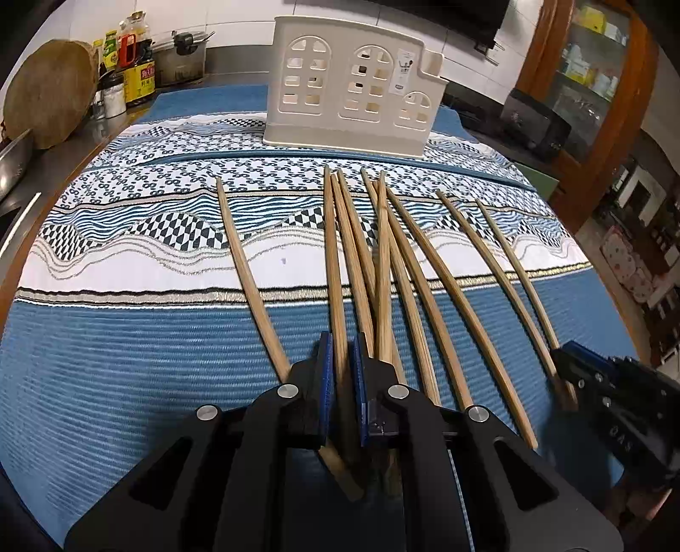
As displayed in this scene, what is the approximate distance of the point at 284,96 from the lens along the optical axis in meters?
0.207

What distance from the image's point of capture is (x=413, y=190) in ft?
0.793

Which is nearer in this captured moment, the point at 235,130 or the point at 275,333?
the point at 275,333

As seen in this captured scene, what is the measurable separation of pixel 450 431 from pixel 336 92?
0.270m

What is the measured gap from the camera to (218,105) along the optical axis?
0.330m

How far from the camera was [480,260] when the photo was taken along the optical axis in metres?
0.196

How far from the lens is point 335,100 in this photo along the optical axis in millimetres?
216

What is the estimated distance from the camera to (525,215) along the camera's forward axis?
0.281m

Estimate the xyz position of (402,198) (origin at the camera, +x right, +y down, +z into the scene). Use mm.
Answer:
(54, -70, 229)

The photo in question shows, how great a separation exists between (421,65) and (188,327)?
0.976ft

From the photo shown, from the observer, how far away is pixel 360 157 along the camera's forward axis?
10.22 inches

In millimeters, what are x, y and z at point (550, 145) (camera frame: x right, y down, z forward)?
(858, -539, 730)

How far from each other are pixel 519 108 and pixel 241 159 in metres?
1.143

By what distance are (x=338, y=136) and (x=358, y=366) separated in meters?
0.235

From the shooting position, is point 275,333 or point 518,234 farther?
point 518,234

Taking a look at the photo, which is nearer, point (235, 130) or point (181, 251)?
point (181, 251)

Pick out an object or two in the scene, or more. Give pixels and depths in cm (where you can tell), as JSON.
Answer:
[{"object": "cream utensil holder", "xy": [348, 97], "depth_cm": 21.5}, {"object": "round wooden board", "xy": [49, 110]}]

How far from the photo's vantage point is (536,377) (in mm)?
134
